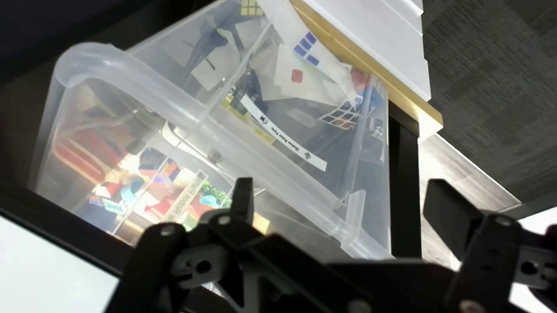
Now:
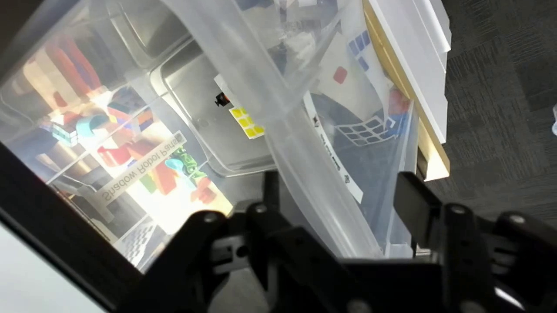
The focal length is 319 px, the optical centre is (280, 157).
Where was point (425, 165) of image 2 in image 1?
[416, 125]
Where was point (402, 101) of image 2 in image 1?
[366, 77]
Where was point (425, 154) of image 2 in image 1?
[412, 115]
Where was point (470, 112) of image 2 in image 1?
[478, 60]
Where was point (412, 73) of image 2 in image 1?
[374, 49]
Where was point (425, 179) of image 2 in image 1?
[419, 138]
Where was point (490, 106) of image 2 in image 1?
[495, 47]
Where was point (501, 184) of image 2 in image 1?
[542, 118]
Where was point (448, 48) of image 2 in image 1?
[421, 12]
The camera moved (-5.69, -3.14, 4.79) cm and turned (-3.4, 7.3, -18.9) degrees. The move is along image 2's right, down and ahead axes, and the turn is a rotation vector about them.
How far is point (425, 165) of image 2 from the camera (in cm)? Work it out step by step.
In image 1: (416, 125)
Lens distortion: small
Without the rotation = (416, 125) rotated by (3.4, -7.3, 18.9) degrees = (377, 146)
Shift in x = 377 - 425 = -48 px
Pixels from centre = 377 - 280 = 97 px
Depth = (focal length × move right - pixels from centre × move ahead) / shift = (319 × (-5.69) - 97 × 4.79) / (-48) = (-1815.11 - 464.63) / (-48) = -2279.74 / (-48) = 47.5 cm
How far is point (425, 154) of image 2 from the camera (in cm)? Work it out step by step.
In image 1: (412, 115)
Lens distortion: small
Without the rotation = (412, 115) rotated by (3.4, -7.3, 18.9) degrees = (377, 135)
Shift in x = 377 - 425 = -48 px
Pixels from centre = 377 - 280 = 97 px
Depth = (focal length × move right - pixels from centre × move ahead) / shift = (319 × (-5.69) - 97 × 4.79) / (-48) = (-1815.11 - 464.63) / (-48) = -2279.74 / (-48) = 47.5 cm
